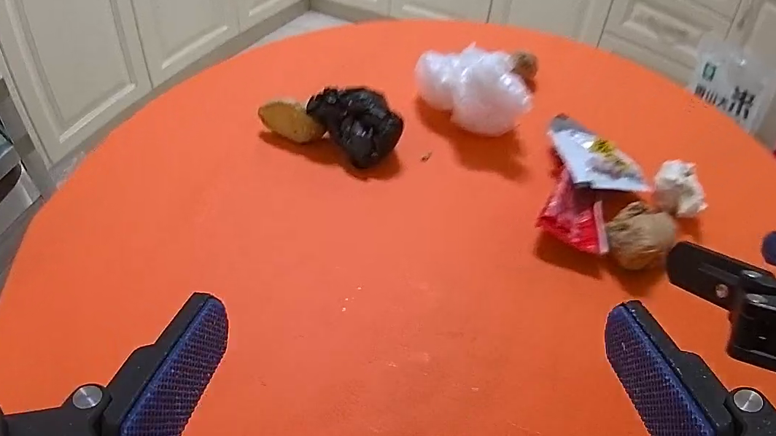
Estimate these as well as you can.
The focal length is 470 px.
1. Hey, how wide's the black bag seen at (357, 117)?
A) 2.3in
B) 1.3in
A
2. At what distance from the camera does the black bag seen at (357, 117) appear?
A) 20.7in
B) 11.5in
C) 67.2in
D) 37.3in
B
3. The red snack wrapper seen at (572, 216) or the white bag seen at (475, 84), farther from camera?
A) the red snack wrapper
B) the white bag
B
